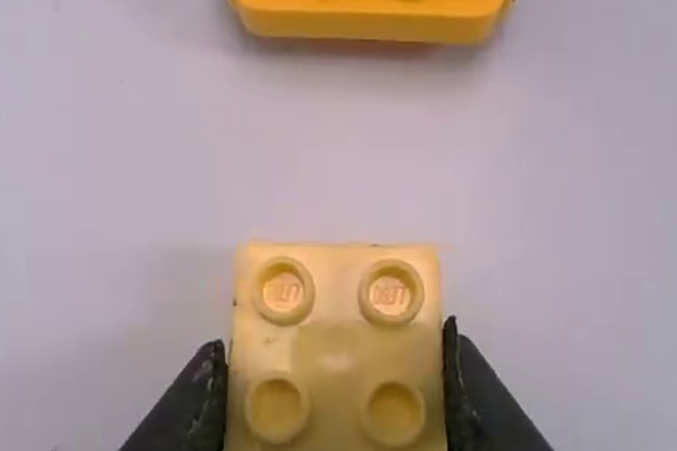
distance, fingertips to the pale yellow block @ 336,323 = 1 centimetre
